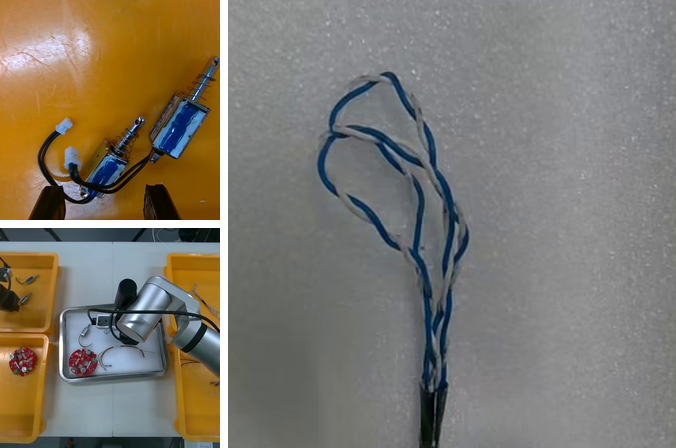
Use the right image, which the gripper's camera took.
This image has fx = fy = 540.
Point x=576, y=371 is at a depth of 12.4 cm.
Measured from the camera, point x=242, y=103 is 9.3 cm away.
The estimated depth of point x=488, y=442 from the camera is 12.5 cm.
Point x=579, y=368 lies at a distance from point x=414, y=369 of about 3.8 cm.
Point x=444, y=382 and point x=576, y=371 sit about 3.1 cm from each other.
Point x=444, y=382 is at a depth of 11.7 cm.
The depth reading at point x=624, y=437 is 13.3 cm.
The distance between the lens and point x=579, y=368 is 12.4 cm.
